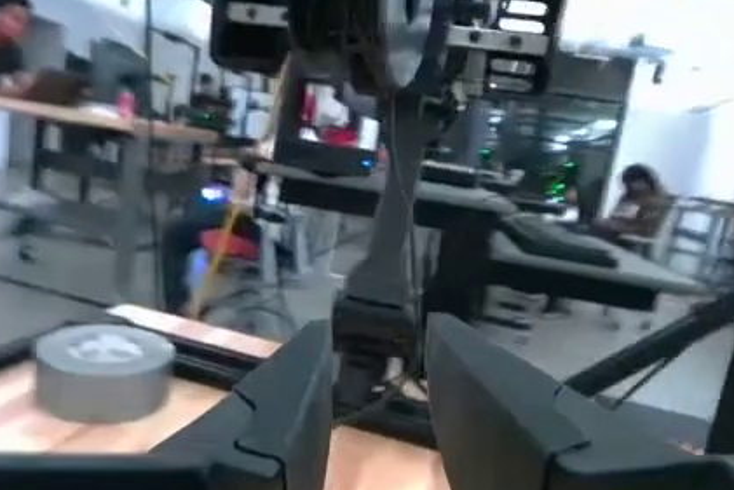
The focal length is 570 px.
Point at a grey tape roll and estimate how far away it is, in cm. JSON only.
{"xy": [103, 361], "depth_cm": 56.0}
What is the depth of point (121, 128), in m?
2.591
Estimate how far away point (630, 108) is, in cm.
444.8
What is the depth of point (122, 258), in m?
2.829
